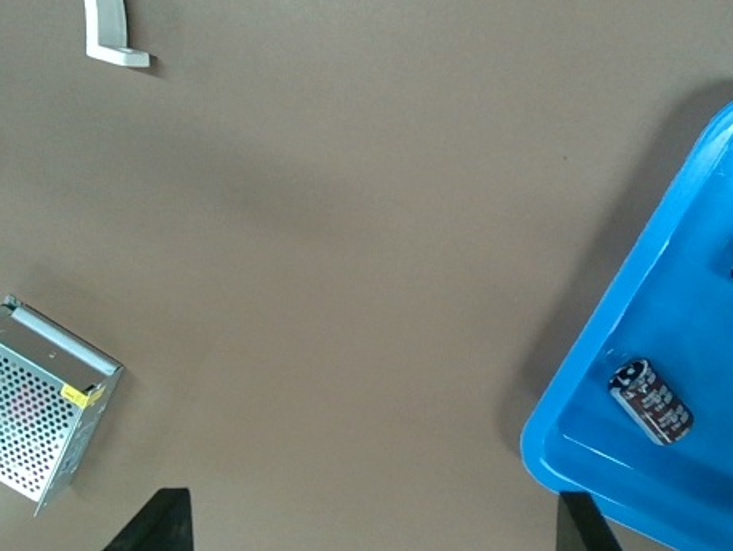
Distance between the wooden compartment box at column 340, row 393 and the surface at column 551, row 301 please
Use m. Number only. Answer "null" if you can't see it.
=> null
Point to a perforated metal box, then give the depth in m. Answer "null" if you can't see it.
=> column 21, row 407, 0.440 m
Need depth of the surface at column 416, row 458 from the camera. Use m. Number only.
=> 0.430
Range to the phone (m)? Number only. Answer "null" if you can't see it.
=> null
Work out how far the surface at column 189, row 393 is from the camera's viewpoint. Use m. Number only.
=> 0.454
